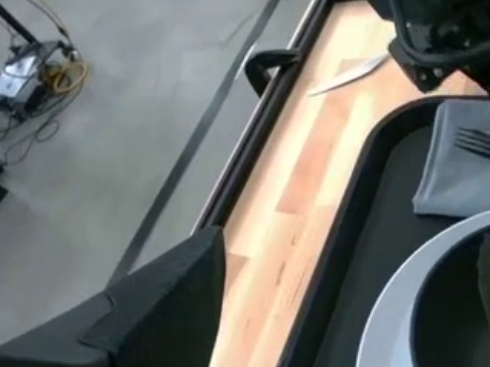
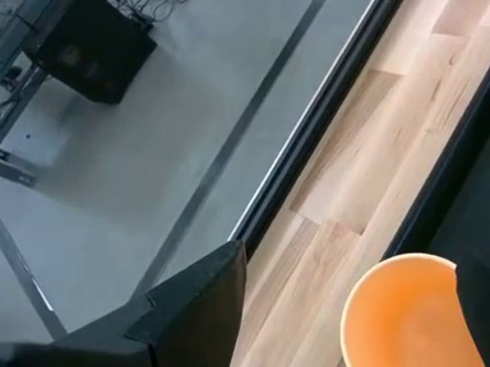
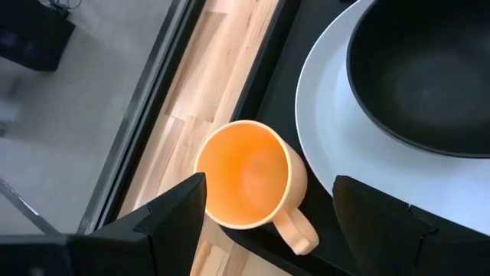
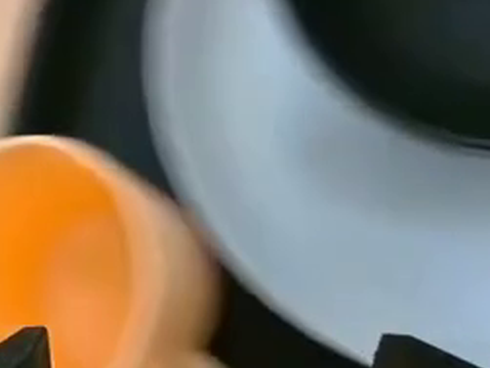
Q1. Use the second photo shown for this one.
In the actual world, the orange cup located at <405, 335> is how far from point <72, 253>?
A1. 2195 mm

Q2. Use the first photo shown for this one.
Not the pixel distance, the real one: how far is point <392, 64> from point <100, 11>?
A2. 3361 mm

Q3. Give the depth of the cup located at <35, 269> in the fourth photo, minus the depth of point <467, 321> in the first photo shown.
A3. -78 mm

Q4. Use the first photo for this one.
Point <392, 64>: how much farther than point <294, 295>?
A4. 107 mm

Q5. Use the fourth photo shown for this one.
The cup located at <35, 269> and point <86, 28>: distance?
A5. 120 mm

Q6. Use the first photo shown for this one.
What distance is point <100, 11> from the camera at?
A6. 3533 mm

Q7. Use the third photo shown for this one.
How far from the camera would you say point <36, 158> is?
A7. 1936 mm

